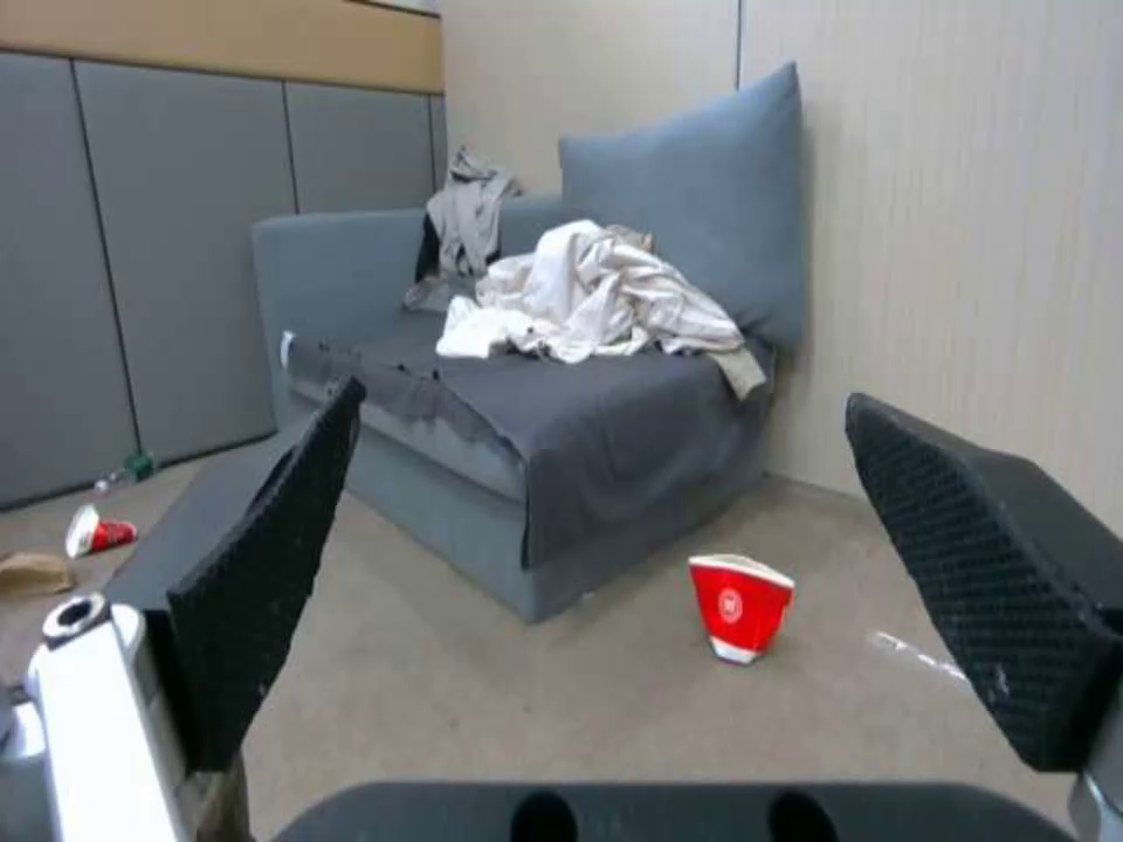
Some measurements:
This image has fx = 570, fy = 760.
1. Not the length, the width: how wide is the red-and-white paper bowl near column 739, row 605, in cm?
~14 centimeters
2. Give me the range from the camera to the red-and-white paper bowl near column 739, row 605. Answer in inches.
~33 inches
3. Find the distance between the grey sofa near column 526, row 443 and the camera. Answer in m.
~0.84 meters
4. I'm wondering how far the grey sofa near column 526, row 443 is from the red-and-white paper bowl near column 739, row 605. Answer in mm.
~357 millimeters
